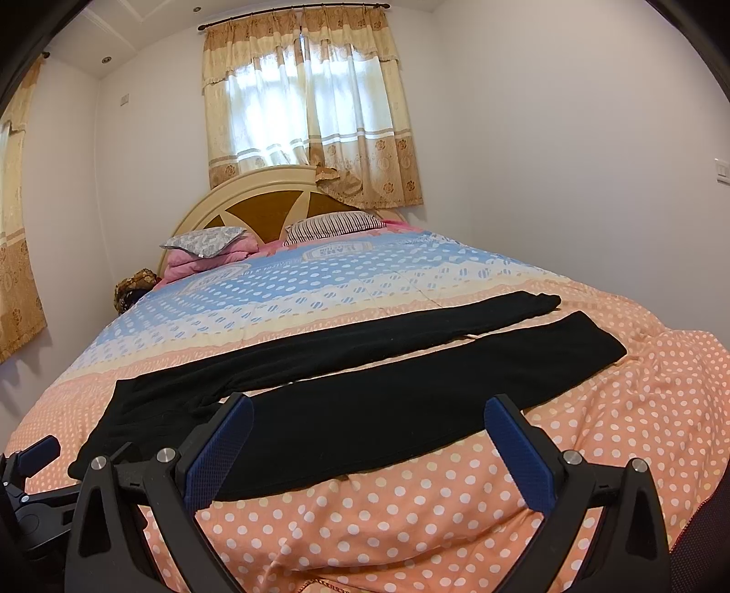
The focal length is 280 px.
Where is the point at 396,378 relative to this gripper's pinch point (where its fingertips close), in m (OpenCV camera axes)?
(0.034, 0.040, 0.196)

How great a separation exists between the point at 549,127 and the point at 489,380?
5.011 feet

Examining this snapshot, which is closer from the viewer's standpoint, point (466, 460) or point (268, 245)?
point (466, 460)

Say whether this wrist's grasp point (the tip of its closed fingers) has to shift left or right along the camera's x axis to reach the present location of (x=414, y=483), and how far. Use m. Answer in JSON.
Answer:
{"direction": "right", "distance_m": 0.041}

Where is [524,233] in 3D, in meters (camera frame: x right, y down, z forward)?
(1.012, -0.516, 1.545)

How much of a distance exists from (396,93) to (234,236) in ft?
5.179

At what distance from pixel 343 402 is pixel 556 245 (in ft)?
5.187

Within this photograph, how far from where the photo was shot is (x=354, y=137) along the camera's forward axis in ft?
5.619

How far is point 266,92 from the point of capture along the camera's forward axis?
1456 mm

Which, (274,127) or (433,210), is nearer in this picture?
(274,127)

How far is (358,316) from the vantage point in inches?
20.28

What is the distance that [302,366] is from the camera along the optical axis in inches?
14.23

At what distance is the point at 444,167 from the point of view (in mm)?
1934

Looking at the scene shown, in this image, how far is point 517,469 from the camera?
7.4 centimetres

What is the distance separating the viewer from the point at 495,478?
0.661 feet

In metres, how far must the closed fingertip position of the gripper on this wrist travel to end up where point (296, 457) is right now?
0.168

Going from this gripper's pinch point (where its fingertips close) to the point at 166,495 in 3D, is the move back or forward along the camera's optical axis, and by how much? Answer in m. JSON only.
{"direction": "back", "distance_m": 0.084}

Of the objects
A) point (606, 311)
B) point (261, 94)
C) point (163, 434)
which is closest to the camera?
point (163, 434)

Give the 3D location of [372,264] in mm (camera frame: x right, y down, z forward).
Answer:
(16, -150, 857)

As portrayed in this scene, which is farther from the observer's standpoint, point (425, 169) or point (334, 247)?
point (425, 169)

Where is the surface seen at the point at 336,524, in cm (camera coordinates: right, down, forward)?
(-2.6, 17.9, 18.7)

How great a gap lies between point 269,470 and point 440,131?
2.350 meters

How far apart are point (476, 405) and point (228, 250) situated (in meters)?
1.487

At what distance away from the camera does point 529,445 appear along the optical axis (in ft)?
0.227

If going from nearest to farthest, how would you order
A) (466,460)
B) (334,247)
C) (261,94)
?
(466,460), (334,247), (261,94)

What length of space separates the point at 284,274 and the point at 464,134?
1780 millimetres

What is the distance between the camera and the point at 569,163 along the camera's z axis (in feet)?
3.283
